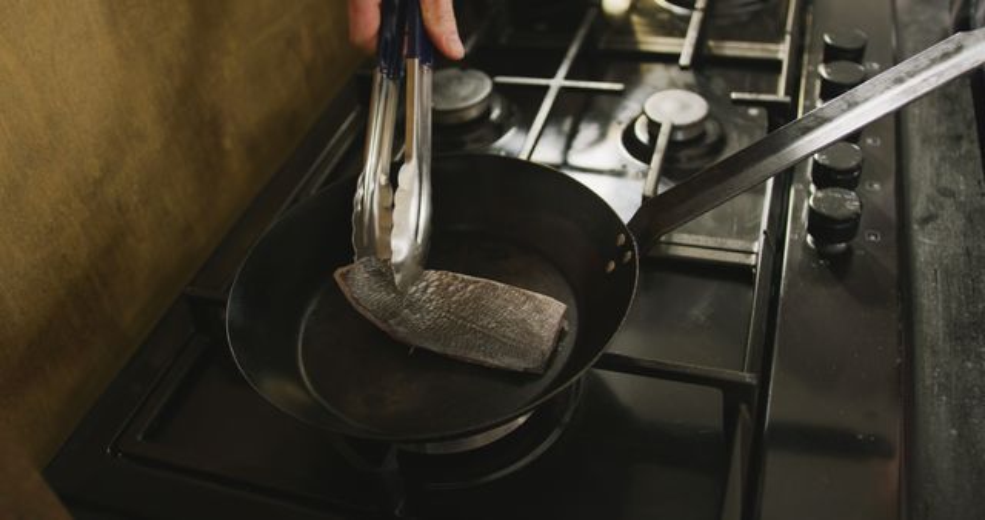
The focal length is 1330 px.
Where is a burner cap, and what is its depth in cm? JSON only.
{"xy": [677, 113], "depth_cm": 100.4}
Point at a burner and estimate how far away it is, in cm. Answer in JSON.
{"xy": [494, 450], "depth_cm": 82.8}
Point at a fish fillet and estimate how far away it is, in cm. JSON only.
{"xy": [459, 314], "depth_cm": 86.3}
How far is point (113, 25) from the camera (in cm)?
88.4
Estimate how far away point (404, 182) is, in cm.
91.6
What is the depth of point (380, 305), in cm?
87.3
